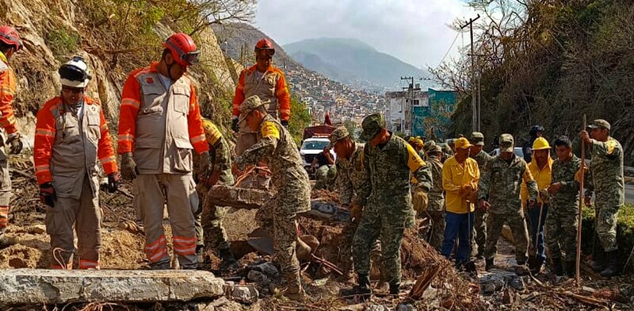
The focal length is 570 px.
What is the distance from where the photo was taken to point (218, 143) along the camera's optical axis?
6.23 meters

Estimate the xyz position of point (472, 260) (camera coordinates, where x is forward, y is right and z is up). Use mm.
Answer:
(7461, 2048, -1381)

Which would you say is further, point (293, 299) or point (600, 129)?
point (600, 129)

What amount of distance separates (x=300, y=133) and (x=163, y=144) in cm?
2725

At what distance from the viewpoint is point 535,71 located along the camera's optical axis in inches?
1131

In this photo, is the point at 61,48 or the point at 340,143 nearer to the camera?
the point at 340,143

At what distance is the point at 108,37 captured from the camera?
460 inches

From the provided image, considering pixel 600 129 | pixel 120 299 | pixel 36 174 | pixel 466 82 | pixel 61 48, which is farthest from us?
pixel 466 82

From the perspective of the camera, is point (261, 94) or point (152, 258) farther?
point (261, 94)

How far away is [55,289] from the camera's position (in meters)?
3.65

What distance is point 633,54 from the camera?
20656mm

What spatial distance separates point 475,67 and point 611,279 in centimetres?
2709

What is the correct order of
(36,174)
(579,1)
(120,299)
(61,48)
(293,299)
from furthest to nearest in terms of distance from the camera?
(579,1), (61,48), (293,299), (36,174), (120,299)

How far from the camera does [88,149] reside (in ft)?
16.0

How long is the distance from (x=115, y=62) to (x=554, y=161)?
28.0ft

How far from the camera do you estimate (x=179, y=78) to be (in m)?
5.04

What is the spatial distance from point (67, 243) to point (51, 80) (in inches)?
174

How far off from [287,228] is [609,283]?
13.3 feet

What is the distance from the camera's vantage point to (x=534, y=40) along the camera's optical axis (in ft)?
94.8

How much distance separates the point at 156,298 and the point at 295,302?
1.81 meters

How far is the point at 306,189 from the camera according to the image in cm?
570

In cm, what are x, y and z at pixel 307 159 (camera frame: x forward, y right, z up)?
(1917, -33, -12)

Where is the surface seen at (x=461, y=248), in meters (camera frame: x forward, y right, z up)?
(7.45, 1.90, -1.22)
